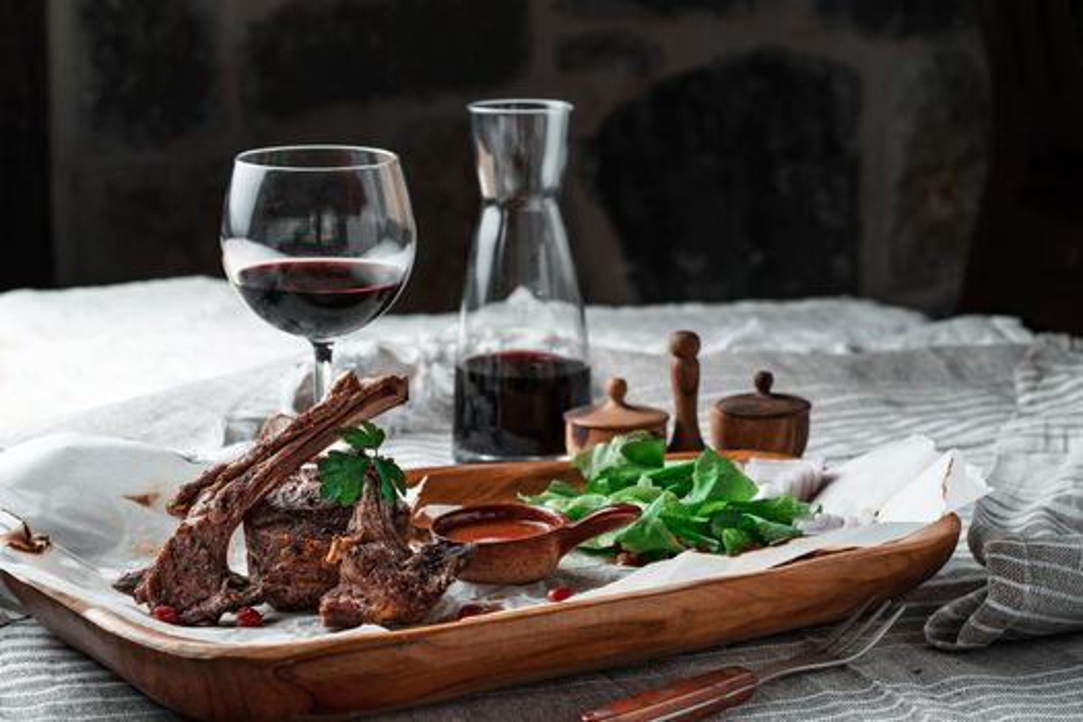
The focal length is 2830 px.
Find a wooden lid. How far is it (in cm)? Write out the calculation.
Position in the image: (615, 413)
Endpoints: (566, 411), (667, 413)
Span in pixels = √((667 − 566)² + (413 − 411)²) = 101 px
True span ≈ 5.7 cm
Distance from the camera = focal length × true span / span in pixels = 2830 × 5.7 / 101 = 159.7 cm
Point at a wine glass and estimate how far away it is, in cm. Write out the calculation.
Position in the image: (318, 240)
Endpoints: (310, 147), (324, 397)
Span in pixels = √((324 − 310)² + (397 − 147)²) = 250 px
True span ≈ 13.0 cm
Distance from the camera = focal length × true span / span in pixels = 2830 × 13.0 / 250 = 147.2 cm
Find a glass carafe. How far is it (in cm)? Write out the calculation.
Position in the image: (520, 291)
Endpoints: (516, 456), (524, 102)
Span in pixels = √((524 − 516)² + (456 − 102)²) = 354 px
True span ≈ 21.0 cm
Distance from the camera = focal length × true span / span in pixels = 2830 × 21.0 / 354 = 167.9 cm
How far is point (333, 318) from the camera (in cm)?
148.4
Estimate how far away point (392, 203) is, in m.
1.48
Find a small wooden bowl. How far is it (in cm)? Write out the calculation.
Position in the image: (527, 547)
Endpoints: (434, 537), (638, 516)
Span in pixels = √((638 − 434)² + (537 − 516)²) = 205 px
True span ≈ 10.1 cm
Distance from the camera = focal length × true span / span in pixels = 2830 × 10.1 / 205 = 139.4 cm
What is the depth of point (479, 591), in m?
1.39
